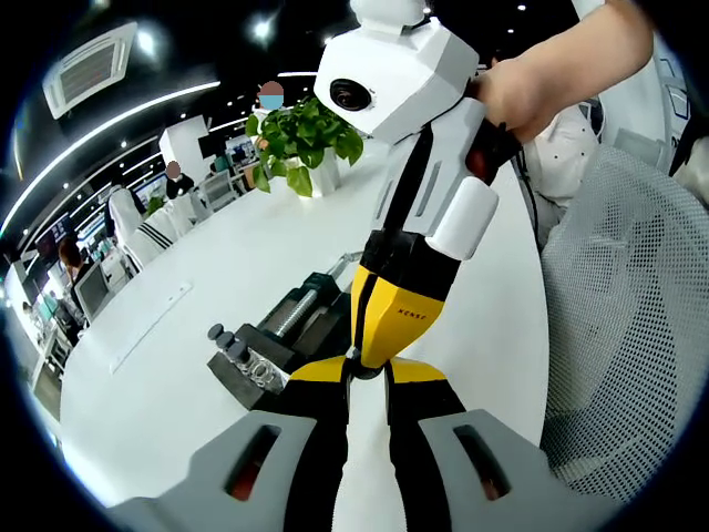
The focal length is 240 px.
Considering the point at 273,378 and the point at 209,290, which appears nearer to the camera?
the point at 273,378

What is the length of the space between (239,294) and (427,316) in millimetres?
325

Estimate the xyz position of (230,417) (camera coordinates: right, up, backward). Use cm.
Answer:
(-12.5, -15.4, -15.8)

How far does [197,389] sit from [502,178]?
0.68 metres

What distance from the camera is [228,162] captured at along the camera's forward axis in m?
3.39

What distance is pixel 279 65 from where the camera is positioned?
3.66 m

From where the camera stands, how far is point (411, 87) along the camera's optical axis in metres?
0.08

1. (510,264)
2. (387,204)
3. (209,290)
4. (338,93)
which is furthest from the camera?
(209,290)

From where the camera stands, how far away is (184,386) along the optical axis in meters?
0.19

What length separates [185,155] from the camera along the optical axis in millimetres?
3839

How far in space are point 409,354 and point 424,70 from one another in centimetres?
19.8

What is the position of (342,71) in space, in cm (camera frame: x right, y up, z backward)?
(-0.9, 8.4, -8.1)

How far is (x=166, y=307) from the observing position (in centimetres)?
36.0

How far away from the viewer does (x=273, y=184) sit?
1082 mm

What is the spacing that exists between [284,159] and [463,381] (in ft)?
2.05

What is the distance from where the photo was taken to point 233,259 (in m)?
0.45

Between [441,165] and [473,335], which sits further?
[473,335]

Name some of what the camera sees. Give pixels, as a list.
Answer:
- mesh chair [620,333]
